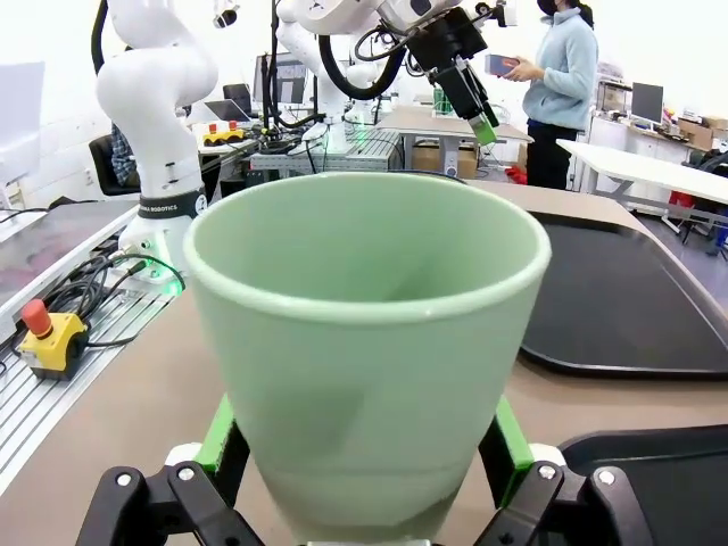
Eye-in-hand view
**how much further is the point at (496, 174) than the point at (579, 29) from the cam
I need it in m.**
2.43 m

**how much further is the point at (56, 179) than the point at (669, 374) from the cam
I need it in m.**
1.97 m

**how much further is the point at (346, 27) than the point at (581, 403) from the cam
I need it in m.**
0.22 m

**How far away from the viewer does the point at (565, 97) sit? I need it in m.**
1.34 m

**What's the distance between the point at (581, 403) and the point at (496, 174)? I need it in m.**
3.71 m

